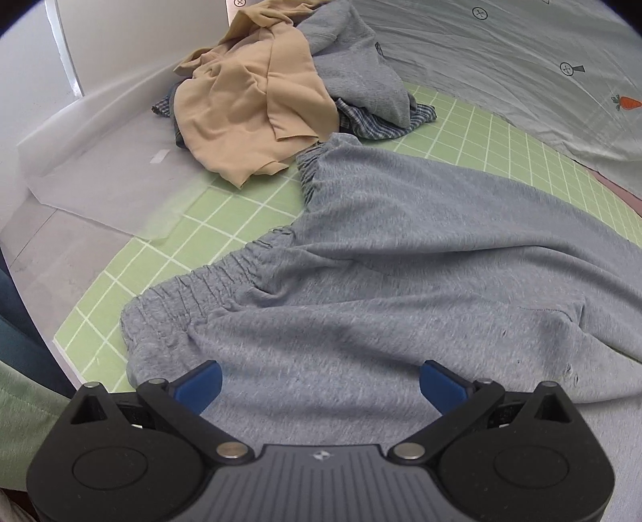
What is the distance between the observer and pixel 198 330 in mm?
183

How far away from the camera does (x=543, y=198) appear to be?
0.290 metres

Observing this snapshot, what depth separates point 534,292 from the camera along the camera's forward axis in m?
0.215

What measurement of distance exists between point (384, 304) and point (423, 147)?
0.835 feet

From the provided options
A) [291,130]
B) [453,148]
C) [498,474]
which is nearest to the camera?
[498,474]

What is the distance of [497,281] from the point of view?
8.68 inches

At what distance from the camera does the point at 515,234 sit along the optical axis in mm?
233

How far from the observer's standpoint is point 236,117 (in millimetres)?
292

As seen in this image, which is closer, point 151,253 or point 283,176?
point 151,253

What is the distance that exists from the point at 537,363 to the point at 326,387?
156 millimetres

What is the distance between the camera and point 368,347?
0.182 meters

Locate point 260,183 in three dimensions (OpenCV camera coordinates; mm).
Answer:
(-63, -108, 288)

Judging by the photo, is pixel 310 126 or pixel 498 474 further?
pixel 310 126

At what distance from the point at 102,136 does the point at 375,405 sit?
57.9 cm

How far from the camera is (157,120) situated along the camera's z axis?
1.272 ft

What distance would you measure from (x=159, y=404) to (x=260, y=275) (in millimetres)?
134

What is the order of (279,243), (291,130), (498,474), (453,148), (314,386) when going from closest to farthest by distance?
(498,474) → (314,386) → (279,243) → (291,130) → (453,148)

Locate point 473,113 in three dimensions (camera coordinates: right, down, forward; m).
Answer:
(0.276, -0.319, 0.424)

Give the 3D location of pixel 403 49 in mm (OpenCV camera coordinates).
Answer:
(165, -484, 443)

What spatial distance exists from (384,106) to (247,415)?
0.345 m

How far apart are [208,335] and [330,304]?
0.271 feet

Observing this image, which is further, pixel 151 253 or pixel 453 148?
pixel 453 148

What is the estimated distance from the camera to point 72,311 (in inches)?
8.14
